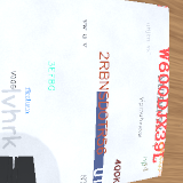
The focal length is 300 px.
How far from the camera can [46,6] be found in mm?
164

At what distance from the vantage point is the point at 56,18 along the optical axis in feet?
0.55

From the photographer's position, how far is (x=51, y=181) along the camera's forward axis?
0.580 feet

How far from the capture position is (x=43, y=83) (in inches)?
6.62

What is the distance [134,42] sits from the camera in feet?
0.63
